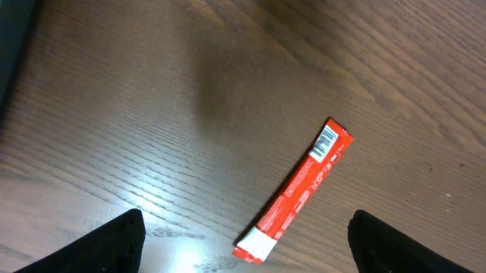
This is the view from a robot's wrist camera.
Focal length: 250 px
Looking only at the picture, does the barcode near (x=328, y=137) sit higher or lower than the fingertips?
higher
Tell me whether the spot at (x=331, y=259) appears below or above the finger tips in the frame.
below
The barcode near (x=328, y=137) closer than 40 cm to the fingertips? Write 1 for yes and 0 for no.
1
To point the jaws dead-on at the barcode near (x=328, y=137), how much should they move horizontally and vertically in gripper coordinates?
right 7.8 cm; down 2.9 cm
